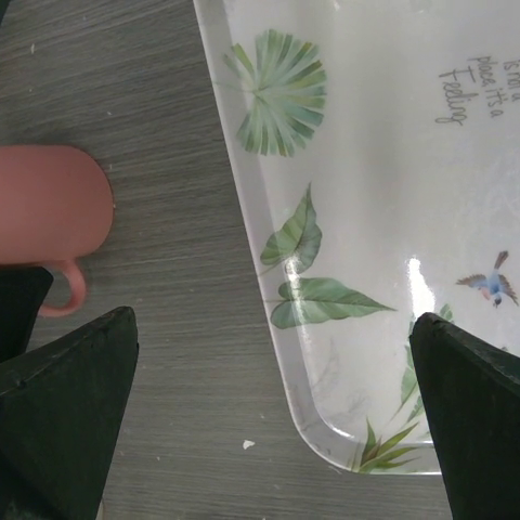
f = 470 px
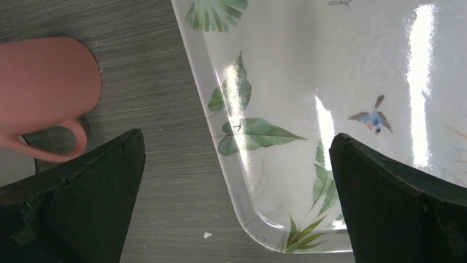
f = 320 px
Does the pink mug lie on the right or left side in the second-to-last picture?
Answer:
Left
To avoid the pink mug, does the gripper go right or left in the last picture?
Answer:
Right
